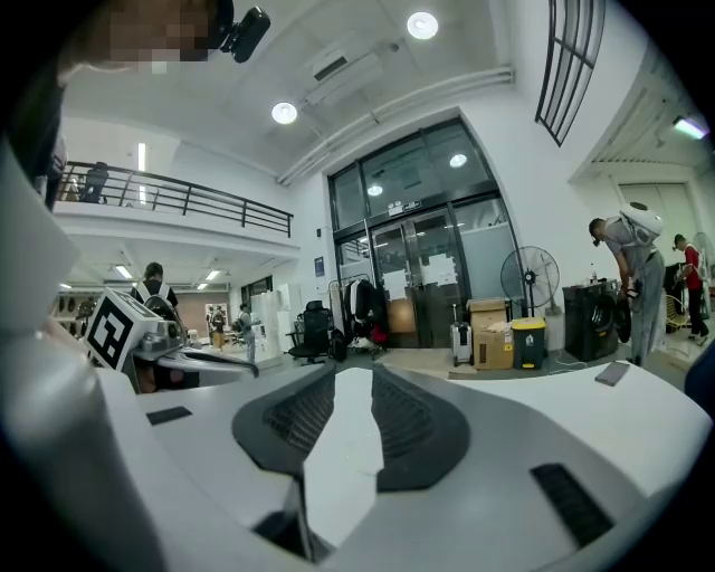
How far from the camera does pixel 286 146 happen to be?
361.4 centimetres

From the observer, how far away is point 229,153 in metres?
2.935

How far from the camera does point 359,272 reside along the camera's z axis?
3.712m

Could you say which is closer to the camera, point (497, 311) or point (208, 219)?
point (497, 311)

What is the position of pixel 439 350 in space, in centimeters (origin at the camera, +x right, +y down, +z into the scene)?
(143.3, 115.5, 268.0)

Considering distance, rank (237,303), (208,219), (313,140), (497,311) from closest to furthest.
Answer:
(497,311) → (208,219) → (313,140) → (237,303)

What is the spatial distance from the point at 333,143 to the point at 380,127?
3.894 ft

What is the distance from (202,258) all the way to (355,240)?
375.7cm

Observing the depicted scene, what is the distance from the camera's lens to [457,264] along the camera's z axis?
8.684ft

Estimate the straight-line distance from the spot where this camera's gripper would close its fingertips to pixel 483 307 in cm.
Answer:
260.9

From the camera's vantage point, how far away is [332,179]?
4.316 m

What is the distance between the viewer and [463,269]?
2.580 meters

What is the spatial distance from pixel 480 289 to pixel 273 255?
4.394 metres

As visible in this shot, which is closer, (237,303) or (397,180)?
(397,180)

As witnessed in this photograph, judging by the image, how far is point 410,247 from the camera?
10.169ft

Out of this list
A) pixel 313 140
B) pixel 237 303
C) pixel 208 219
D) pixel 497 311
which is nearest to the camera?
pixel 497 311

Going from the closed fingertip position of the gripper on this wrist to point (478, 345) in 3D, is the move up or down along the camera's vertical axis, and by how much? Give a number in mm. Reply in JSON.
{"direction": "down", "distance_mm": 702}

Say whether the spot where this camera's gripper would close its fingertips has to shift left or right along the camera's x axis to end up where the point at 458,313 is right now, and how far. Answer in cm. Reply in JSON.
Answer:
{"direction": "right", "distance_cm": 172.8}

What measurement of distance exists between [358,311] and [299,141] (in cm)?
455.7

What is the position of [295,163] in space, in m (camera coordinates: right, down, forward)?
(-1.683, -3.278, 3.884)

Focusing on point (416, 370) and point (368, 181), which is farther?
point (368, 181)

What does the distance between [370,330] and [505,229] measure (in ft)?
9.676

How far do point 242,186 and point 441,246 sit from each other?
4.747 meters

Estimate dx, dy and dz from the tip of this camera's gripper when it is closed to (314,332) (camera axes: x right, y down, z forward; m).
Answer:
(-0.686, 0.724, 2.522)

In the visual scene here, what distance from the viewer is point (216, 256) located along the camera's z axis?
3.372 m

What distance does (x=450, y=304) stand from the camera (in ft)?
8.850

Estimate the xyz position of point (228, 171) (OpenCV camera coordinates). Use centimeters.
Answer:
(-315.2, -275.8, 307.9)
